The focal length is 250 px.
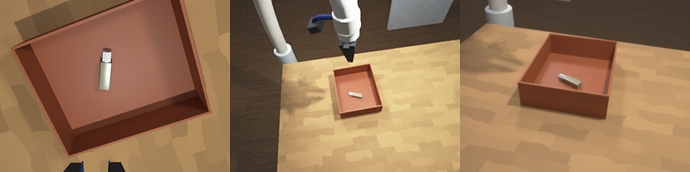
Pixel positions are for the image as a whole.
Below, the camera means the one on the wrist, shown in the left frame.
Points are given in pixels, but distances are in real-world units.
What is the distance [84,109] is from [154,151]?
14.1 cm

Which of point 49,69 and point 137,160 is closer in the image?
point 49,69

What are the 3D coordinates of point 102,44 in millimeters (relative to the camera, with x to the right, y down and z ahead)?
(-18, -61, 360)

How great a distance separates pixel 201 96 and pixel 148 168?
0.561 ft

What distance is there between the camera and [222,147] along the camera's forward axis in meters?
0.425

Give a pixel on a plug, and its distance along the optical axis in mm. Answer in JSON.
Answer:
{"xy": [105, 71], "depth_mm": 361}

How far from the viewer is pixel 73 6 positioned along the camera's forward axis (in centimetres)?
34.5

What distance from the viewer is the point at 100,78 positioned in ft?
1.198

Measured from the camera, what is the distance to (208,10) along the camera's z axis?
13.59 inches

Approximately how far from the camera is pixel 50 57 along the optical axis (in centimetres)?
36.8

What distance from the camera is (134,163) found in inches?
17.22

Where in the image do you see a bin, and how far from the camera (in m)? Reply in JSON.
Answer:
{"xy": [139, 74], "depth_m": 0.376}

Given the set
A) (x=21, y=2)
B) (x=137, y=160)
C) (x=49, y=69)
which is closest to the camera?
(x=21, y=2)

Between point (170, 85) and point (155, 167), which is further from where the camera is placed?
point (155, 167)

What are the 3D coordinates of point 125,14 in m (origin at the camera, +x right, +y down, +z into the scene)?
(0.014, -0.100, 0.345)

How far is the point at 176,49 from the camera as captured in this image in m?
0.362

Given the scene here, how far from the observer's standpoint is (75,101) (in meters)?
0.393

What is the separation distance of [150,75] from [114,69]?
0.055 metres

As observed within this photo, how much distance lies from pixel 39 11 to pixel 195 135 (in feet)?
1.032
